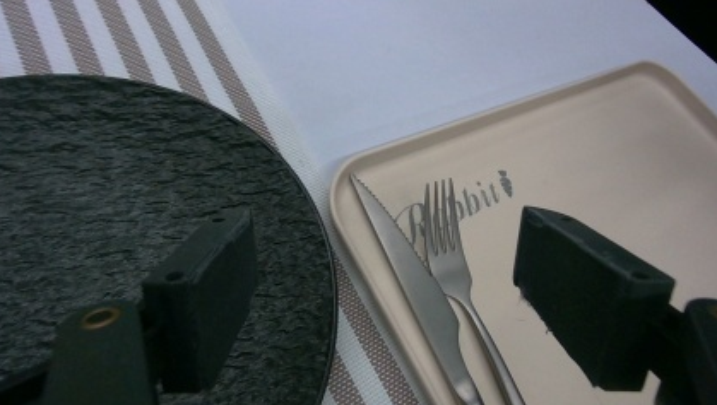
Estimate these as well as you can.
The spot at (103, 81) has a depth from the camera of 178 mm.
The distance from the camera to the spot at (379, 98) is 257 mm.
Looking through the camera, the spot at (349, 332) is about 178 mm away.
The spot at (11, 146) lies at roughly 160 mm from the camera.
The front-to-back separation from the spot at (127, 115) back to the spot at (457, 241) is 37 mm.
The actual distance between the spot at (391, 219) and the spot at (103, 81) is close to 160 mm.
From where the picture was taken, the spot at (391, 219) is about 208 mm away.
